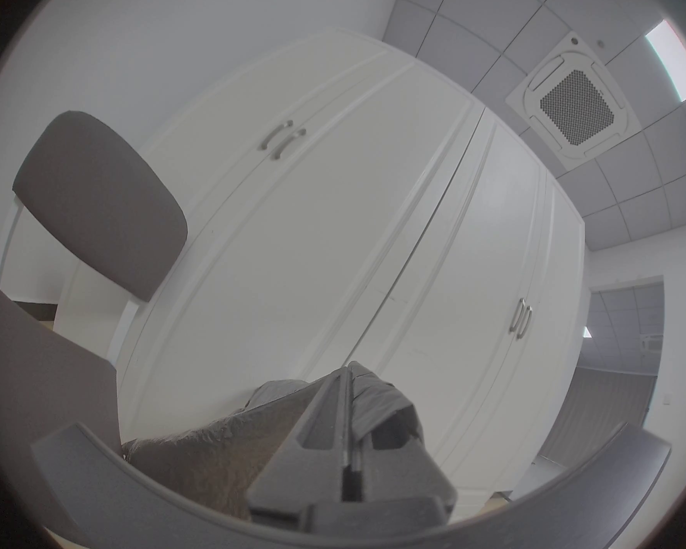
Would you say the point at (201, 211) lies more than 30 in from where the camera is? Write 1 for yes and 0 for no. 0
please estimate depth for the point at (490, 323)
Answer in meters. 0.434 m
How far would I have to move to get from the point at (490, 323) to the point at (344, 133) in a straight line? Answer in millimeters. 611 mm
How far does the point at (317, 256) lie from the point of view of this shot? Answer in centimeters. 39.5 cm
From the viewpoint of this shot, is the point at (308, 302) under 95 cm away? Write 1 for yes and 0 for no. 1
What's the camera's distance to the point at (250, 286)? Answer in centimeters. 37.1 cm
